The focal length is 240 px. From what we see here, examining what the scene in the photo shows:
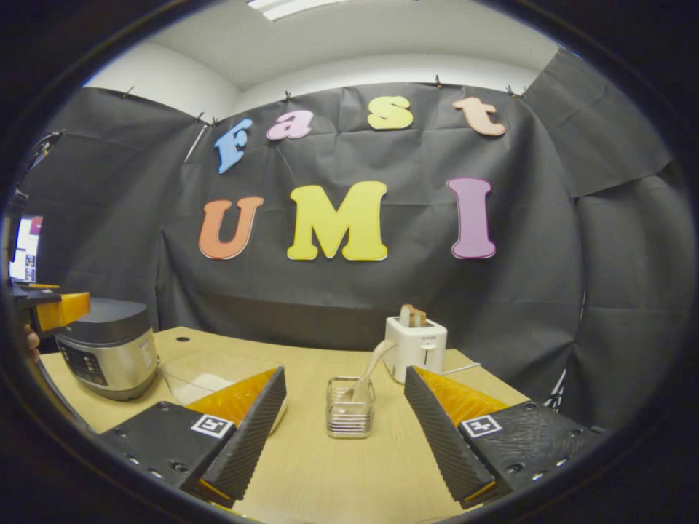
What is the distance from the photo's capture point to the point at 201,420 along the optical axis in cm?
5.9

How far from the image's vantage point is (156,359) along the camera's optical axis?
0.357 m

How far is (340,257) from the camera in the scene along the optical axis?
0.786m

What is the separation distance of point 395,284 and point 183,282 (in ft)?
2.971

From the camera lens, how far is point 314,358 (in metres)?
0.676

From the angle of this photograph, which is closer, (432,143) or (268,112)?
(432,143)

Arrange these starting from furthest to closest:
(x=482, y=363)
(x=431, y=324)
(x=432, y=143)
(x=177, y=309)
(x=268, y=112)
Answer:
(x=268, y=112)
(x=177, y=309)
(x=432, y=143)
(x=482, y=363)
(x=431, y=324)

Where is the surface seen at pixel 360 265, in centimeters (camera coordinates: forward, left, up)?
(76.6, -3.7, -1.0)

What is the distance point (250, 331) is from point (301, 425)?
0.596 metres

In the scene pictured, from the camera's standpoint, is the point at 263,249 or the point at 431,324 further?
the point at 263,249

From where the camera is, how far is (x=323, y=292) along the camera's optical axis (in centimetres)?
77.8

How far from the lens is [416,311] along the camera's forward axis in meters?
0.603

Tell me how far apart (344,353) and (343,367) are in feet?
0.450

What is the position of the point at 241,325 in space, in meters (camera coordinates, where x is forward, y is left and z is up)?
(0.834, 0.420, -0.273)

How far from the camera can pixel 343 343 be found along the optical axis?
77.4 centimetres

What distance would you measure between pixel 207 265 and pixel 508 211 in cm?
116.3

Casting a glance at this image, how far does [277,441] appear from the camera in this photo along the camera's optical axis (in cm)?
25.3
